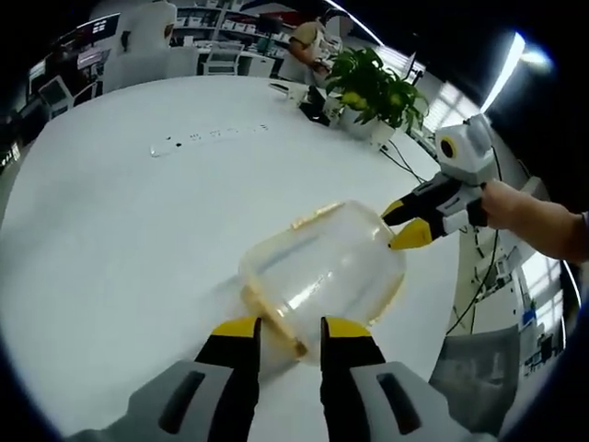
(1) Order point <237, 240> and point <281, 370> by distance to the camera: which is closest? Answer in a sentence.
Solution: Point <281, 370> sits closer.
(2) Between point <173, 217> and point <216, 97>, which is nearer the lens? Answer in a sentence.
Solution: Point <173, 217> is the nearer one.
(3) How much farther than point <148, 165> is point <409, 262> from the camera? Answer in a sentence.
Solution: Point <409, 262> is 8.2 cm farther back.
